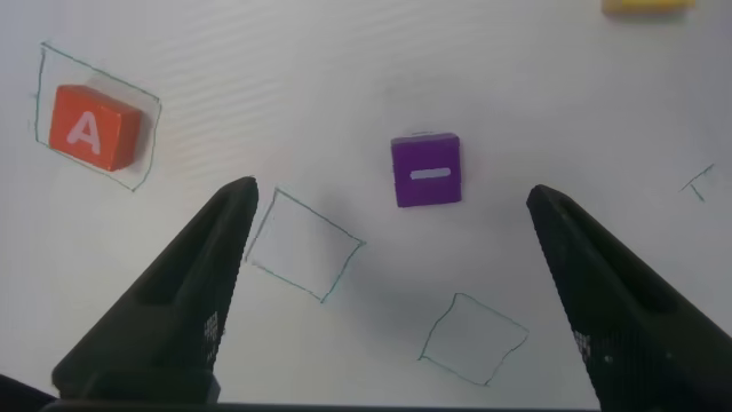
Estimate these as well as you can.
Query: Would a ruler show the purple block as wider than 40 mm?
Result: no
